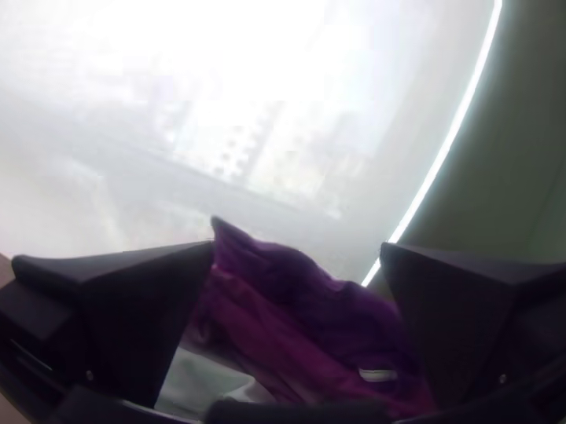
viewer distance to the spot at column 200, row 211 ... 514 millimeters
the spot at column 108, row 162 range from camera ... 452 millimeters
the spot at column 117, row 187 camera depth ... 467 millimeters
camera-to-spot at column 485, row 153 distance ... 460 millimeters
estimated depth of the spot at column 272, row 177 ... 507 millimeters
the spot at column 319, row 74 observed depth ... 439 millimeters
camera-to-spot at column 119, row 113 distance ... 420 millimeters
